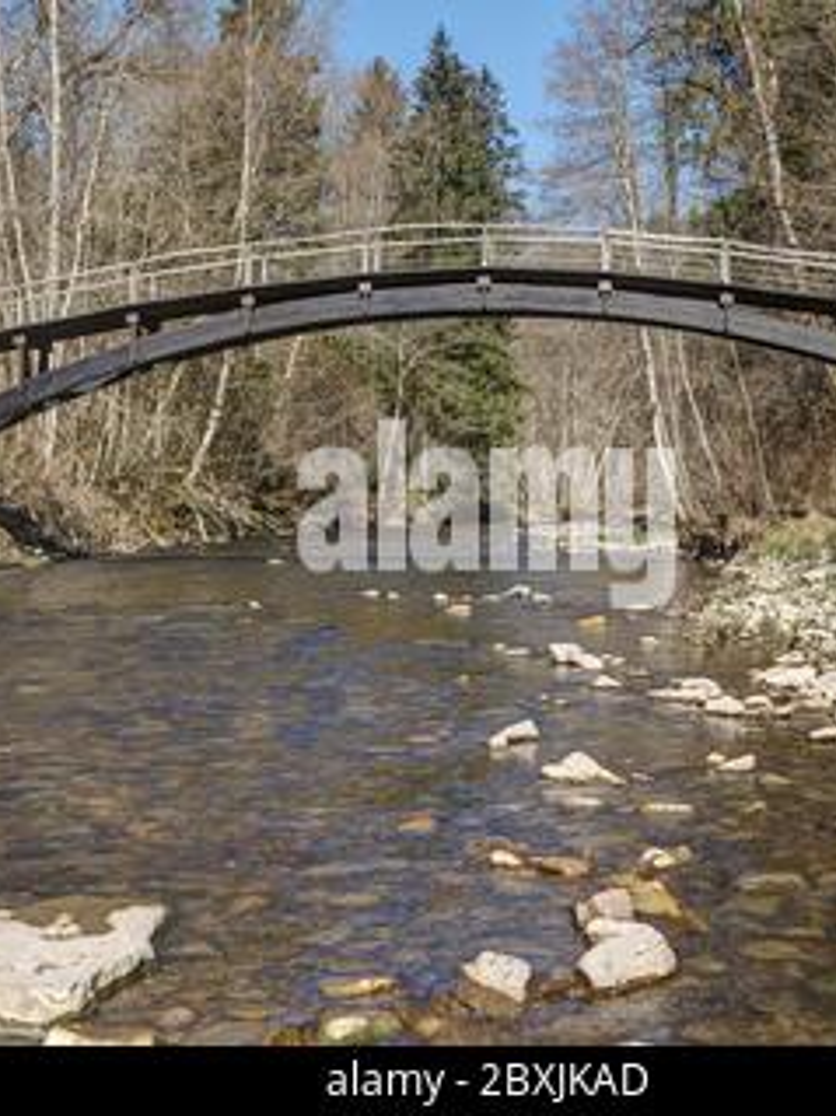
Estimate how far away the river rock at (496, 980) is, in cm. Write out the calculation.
Endpoints: (462, 965), (528, 991)
Actual span ~ 26.1 cm
Span in pixels = sqrt((528 - 462)**2 + (991 - 965)**2) = 71 px
Focal length ~ 1420 px
Depth = focal length * actual span / span in pixels = 1420 * 26.1 / 71 = 522.0 cm
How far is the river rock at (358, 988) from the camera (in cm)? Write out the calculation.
Endpoints: (320, 991), (397, 985)
Actual span ~ 28.2 cm
Span in pixels = sqrt((397 - 320)**2 + (991 - 985)**2) = 77 px
Depth = focal length * actual span / span in pixels = 1420 * 28.2 / 77 = 520.1 cm
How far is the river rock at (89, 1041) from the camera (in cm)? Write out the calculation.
Endpoints: (42, 1036), (155, 1039)
Actual span ~ 37.4 cm
Span in pixels = sqrt((155 - 42)**2 + (1039 - 1036)**2) = 113 px
Depth = focal length * actual span / span in pixels = 1420 * 37.4 / 113 = 470.0 cm
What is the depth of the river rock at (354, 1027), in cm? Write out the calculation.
Endpoints: (318, 1029), (401, 1026)
Actual span ~ 28.5 cm
Span in pixels = sqrt((401 - 318)**2 + (1029 - 1026)**2) = 83 px
Depth = focal length * actual span / span in pixels = 1420 * 28.5 / 83 = 487.6 cm
